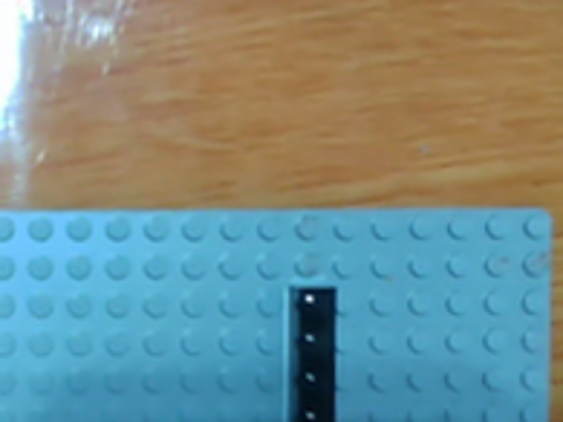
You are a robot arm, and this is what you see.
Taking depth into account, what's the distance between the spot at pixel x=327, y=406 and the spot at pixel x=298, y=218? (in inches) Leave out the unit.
1.6
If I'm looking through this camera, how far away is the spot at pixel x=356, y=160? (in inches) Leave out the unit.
11.1
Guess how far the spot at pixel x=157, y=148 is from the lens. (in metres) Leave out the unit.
0.274
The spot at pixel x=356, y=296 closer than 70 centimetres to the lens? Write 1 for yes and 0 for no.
1
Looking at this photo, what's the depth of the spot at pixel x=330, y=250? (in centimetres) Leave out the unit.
27.9
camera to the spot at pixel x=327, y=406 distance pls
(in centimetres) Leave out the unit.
27.4
